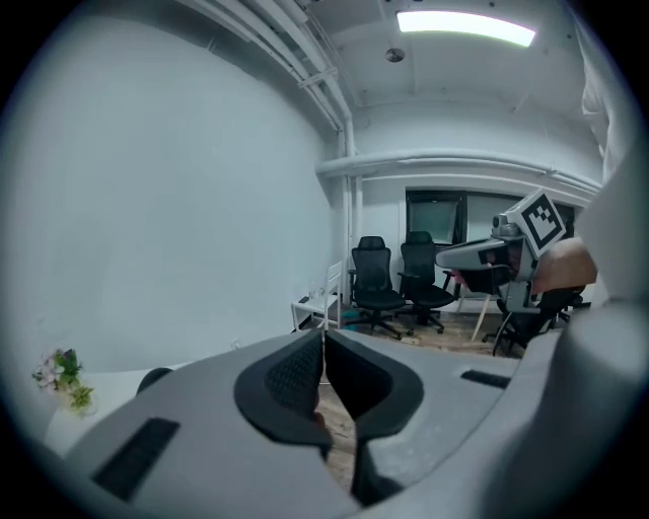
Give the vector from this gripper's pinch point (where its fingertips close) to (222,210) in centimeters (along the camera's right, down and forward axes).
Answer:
(-66.8, -36.4, 76.9)

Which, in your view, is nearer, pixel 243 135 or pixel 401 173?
pixel 243 135

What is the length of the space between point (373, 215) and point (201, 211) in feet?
6.888

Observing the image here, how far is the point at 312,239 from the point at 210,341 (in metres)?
1.524

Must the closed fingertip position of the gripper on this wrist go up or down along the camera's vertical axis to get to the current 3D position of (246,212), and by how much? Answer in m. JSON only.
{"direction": "up", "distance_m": 0.393}

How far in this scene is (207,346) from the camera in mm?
782

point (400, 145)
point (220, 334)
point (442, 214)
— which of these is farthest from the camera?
point (442, 214)

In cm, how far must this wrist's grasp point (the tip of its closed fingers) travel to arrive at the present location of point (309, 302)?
156.3

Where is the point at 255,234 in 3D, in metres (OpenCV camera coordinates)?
(-0.536, -0.179, 1.142)

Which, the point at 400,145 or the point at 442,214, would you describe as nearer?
the point at 400,145

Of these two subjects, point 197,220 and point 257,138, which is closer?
point 197,220

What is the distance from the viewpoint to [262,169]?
1.136 meters

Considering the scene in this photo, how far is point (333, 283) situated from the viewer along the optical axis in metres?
1.503

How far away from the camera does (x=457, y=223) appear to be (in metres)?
1.951

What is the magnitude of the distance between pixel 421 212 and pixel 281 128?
7.725ft

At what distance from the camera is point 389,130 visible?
5.638 ft

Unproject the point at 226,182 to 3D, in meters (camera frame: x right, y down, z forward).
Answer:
(-0.652, -0.505, 0.877)

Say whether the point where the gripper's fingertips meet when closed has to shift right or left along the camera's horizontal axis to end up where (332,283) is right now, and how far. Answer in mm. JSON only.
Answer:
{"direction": "right", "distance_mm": 82}

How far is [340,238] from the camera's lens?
8.215 ft

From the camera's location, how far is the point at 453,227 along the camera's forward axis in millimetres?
2065

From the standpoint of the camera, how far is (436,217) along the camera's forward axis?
2.155m

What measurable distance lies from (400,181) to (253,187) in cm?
197.0

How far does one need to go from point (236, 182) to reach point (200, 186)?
0.907 feet

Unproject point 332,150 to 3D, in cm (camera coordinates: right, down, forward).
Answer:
(14.7, -171.0, 215.0)

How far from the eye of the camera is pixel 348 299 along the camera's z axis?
2.388m

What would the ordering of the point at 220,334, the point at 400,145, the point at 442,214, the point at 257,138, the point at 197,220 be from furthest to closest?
the point at 442,214, the point at 400,145, the point at 257,138, the point at 220,334, the point at 197,220

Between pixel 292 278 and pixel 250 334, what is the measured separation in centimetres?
69.5
